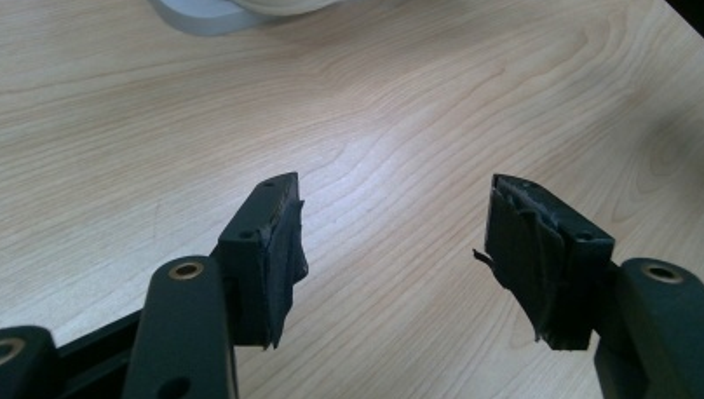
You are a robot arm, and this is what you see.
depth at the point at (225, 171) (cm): 17.4
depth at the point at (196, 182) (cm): 16.8
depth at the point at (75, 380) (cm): 5.6
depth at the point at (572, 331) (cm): 7.7
